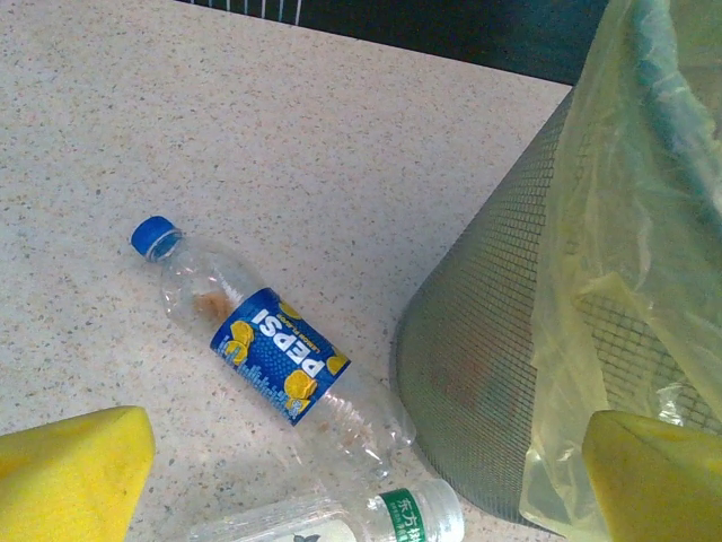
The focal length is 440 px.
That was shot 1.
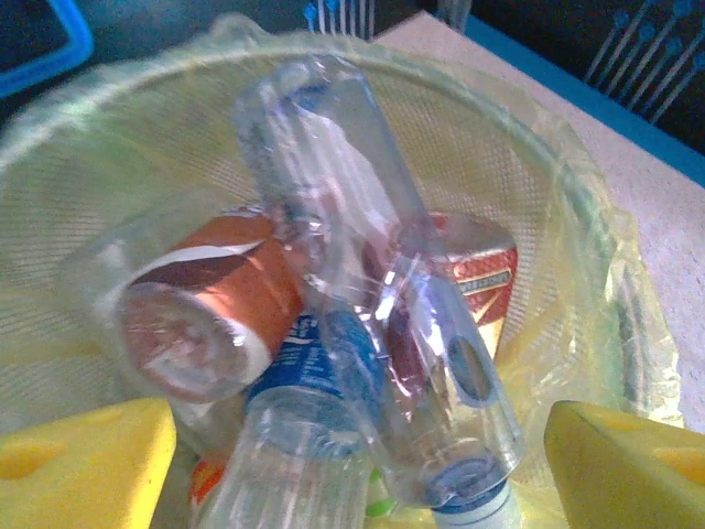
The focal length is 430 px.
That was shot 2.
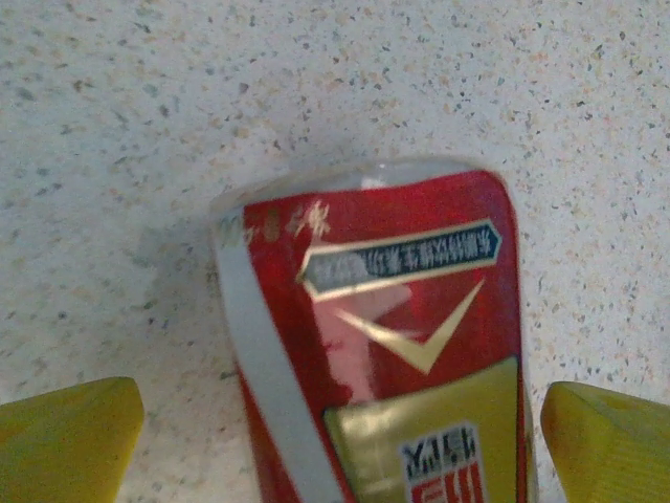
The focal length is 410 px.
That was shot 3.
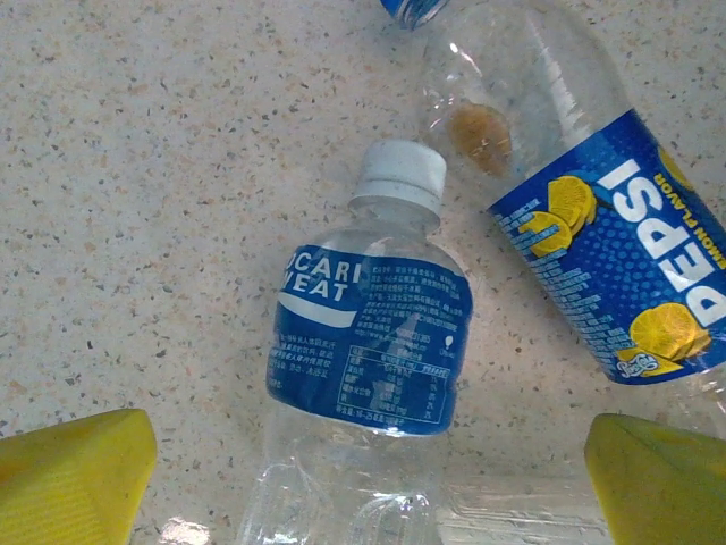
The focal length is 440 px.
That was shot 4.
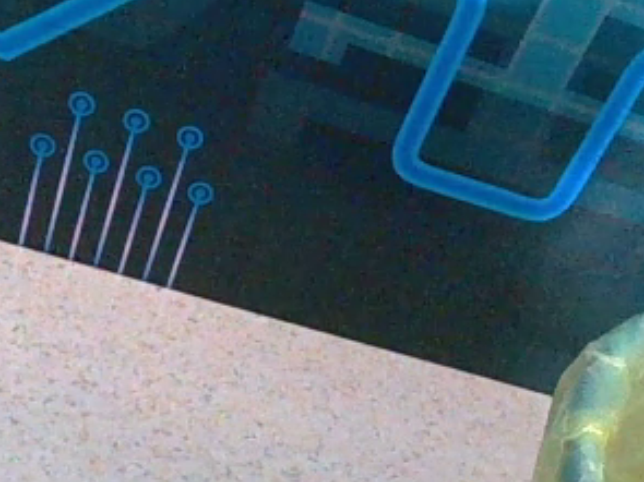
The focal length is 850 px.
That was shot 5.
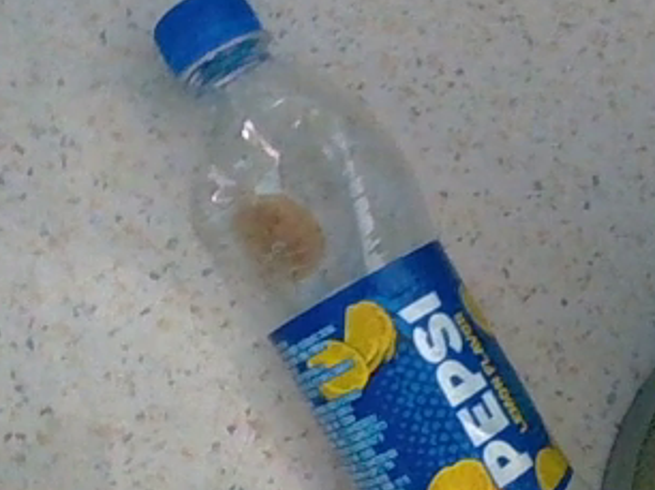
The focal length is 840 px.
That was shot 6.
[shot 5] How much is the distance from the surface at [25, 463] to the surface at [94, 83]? 9.2 inches.
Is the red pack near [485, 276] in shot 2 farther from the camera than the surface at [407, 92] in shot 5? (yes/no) No.
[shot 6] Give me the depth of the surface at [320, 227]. 8.9 inches.
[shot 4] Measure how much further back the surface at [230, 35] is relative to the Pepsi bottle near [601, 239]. 2.1 inches.
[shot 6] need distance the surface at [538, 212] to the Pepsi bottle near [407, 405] 4.8 inches.
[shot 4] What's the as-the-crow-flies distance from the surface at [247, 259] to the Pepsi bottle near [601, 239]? 5.1 inches.
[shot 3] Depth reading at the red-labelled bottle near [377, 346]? 2.7 inches.
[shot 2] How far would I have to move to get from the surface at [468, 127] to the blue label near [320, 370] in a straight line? 5.2 inches.
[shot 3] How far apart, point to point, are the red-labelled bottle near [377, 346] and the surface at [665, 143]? 7.6 inches.
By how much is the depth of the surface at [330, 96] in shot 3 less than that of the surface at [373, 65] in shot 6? 6.6 inches.
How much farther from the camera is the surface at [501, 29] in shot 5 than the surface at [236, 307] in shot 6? 9.9 inches.
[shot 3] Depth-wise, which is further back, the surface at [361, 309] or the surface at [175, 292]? The surface at [175, 292].
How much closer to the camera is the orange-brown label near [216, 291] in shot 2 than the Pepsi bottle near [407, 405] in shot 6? 3.0 inches.
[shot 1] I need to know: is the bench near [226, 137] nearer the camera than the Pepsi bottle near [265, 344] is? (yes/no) No.
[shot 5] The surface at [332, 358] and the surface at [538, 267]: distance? 6.4 inches.
